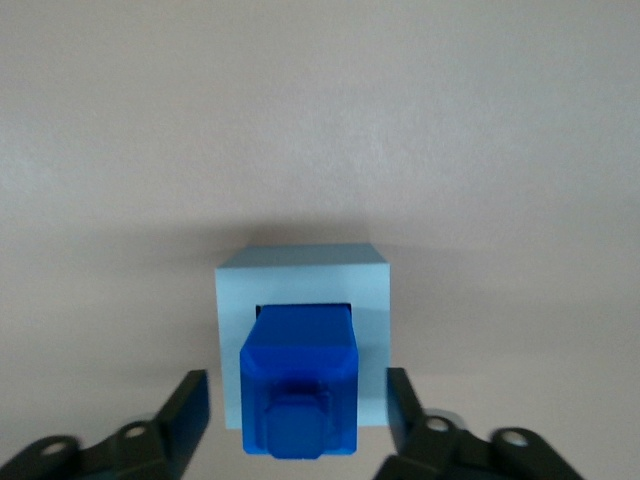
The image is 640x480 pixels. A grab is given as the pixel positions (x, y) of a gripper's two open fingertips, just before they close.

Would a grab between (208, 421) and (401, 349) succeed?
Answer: Yes

